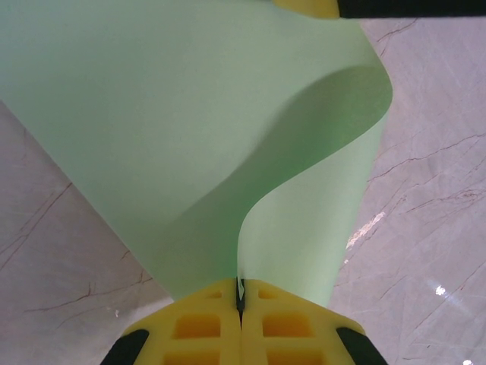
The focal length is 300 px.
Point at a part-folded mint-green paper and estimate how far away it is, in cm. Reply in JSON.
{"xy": [215, 125], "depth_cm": 9.0}
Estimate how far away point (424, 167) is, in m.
0.130
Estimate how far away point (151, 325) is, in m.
0.064
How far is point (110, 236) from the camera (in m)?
0.086
